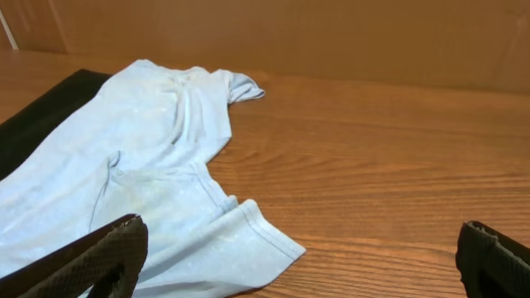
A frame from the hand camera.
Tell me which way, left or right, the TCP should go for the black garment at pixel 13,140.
Left
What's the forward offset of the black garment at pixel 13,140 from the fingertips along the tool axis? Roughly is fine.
0.24 meters
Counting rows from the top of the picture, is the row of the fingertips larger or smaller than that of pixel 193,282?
Smaller
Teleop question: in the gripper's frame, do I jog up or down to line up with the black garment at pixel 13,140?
Down
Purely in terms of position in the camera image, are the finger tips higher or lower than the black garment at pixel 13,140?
Lower
